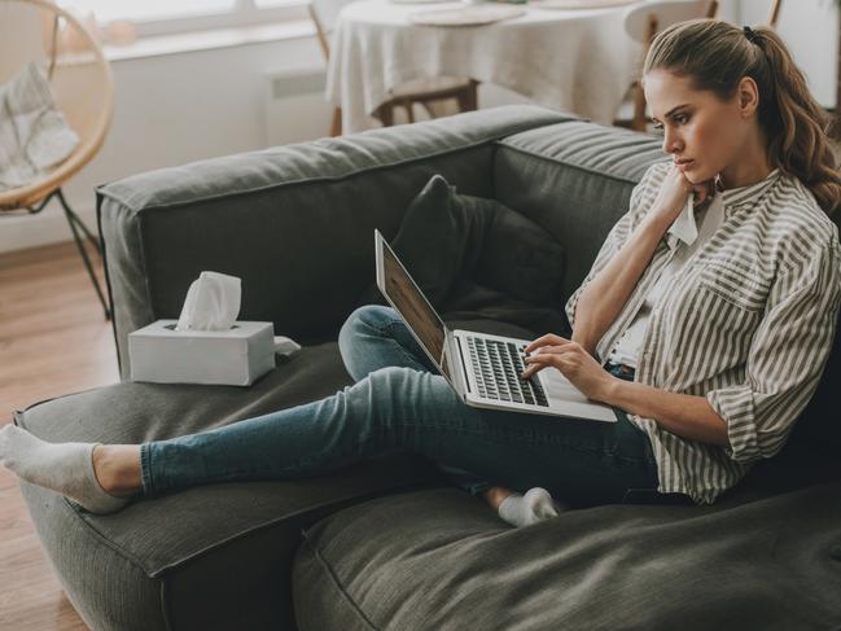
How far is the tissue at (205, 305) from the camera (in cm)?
215.2
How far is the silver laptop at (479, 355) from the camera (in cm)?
182.2
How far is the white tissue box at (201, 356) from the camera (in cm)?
213.3
